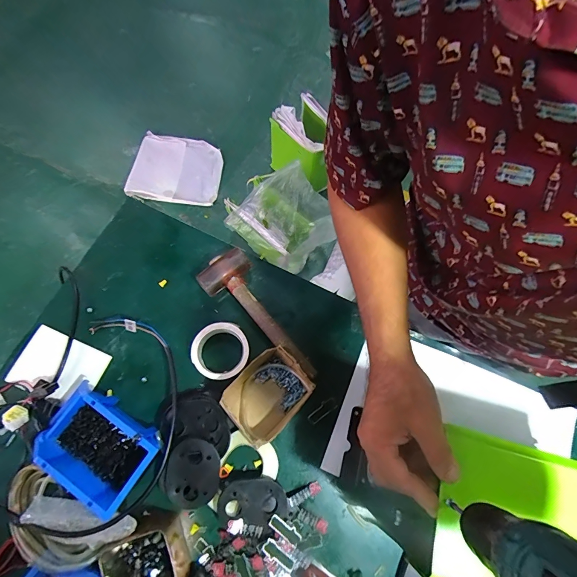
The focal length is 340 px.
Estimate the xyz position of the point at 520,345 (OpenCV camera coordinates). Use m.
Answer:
(0.244, 0.060, 0.360)

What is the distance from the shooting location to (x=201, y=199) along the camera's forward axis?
5.063 ft

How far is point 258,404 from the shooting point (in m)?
0.58

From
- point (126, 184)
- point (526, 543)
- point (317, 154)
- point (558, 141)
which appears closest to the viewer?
point (558, 141)

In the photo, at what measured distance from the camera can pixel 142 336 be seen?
2.030 feet

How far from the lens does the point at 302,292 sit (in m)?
0.65

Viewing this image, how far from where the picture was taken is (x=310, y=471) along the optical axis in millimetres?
568

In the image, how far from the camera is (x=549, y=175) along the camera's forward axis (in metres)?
0.18

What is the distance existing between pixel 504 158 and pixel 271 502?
55.1 cm

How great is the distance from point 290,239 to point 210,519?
2.752ft

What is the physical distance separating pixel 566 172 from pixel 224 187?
60.17 inches

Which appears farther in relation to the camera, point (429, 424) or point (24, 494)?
point (24, 494)

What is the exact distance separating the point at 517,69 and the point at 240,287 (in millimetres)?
500

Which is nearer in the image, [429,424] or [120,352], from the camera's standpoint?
[429,424]

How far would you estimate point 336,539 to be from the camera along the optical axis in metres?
0.55

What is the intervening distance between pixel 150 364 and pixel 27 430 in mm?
203

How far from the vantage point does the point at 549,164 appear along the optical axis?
0.18 meters

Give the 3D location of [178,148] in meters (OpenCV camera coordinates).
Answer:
(-0.522, -0.663, 1.579)

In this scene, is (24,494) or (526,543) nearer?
(526,543)

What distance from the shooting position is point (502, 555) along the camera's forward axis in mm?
202

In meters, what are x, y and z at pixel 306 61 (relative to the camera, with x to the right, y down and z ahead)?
(0.099, -1.242, 1.837)

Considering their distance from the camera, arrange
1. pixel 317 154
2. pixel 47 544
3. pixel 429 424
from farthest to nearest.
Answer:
pixel 317 154 → pixel 47 544 → pixel 429 424

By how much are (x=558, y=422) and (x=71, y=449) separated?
0.82 m
